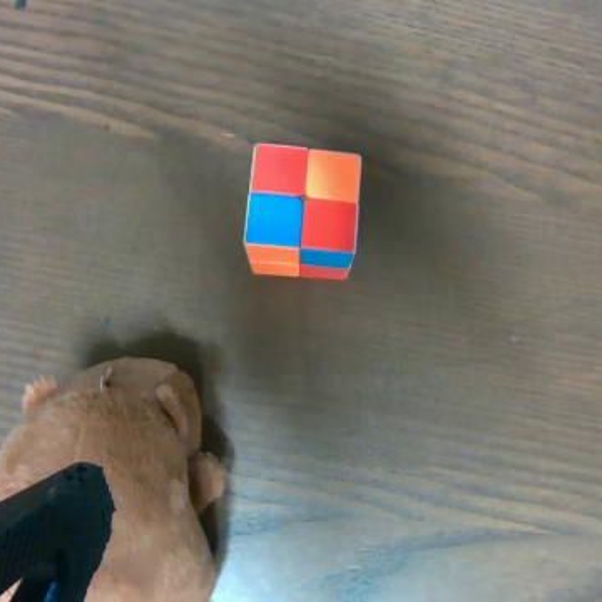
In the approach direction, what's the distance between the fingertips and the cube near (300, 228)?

It's 16.1 cm.

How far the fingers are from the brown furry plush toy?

13.3 cm from the fingertips.

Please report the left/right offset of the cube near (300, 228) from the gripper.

Around 2.6 cm left.

